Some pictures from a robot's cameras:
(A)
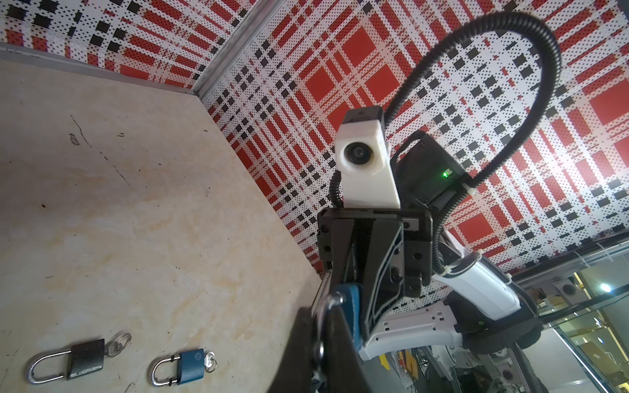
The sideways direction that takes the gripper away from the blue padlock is right.
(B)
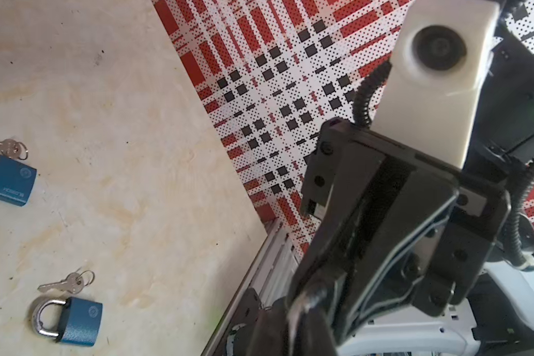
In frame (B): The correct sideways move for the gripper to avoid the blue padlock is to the right.
